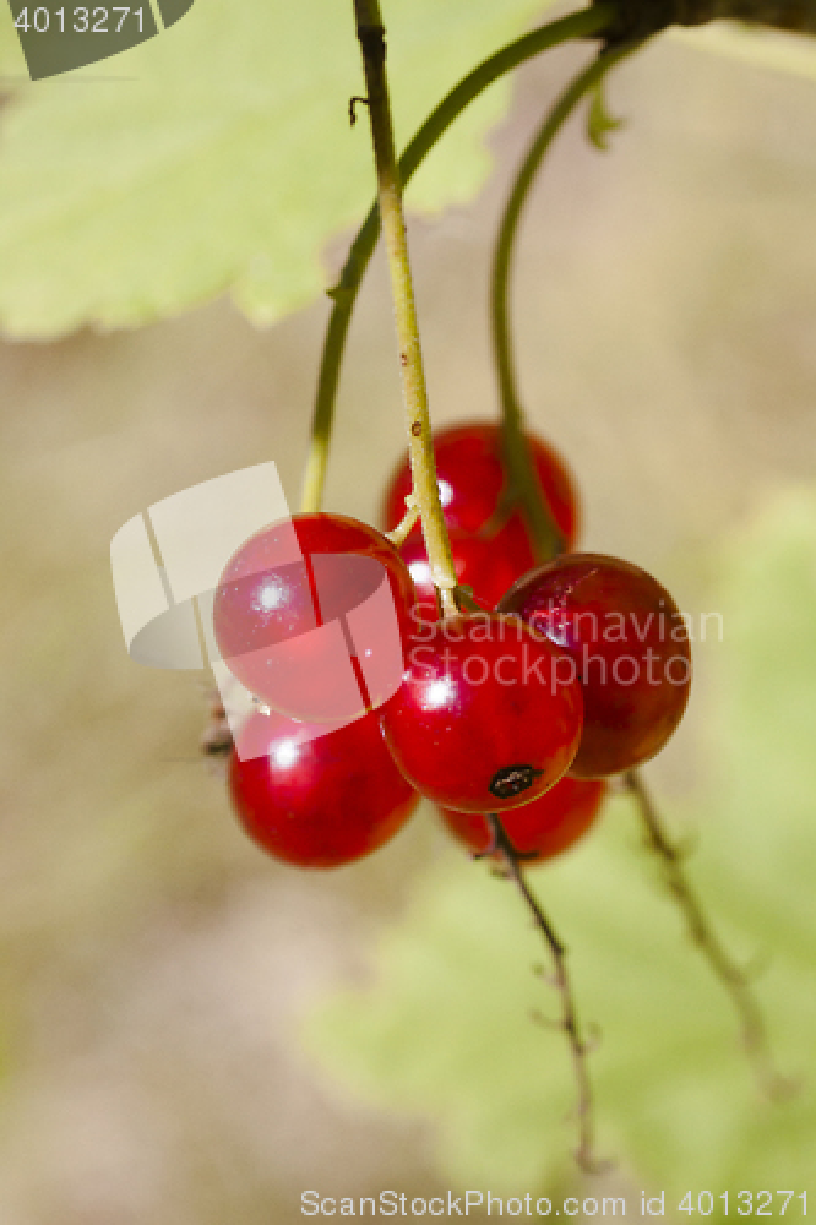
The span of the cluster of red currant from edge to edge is 2cm.
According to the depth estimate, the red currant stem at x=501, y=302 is 8cm from the camera.
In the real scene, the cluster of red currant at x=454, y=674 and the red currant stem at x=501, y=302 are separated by 3cm, point to point.
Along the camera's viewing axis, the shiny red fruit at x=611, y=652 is 6cm out.
